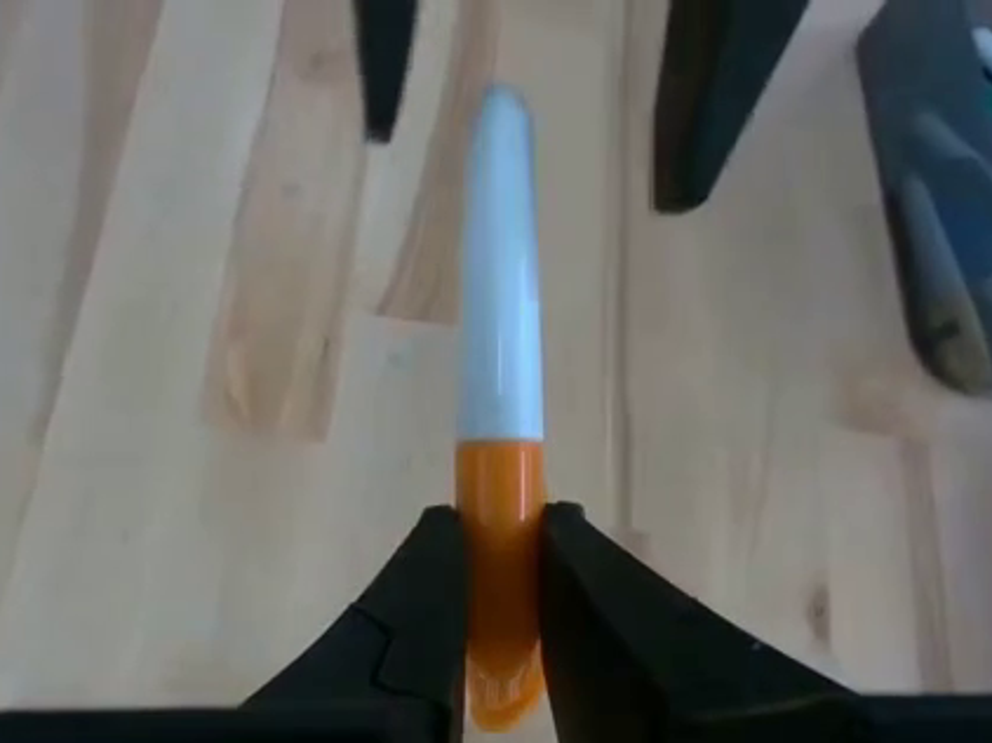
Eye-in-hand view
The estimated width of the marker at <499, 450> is 1 cm.
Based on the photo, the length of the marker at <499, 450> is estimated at 9 cm.
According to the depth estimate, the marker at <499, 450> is 10 cm from the camera.
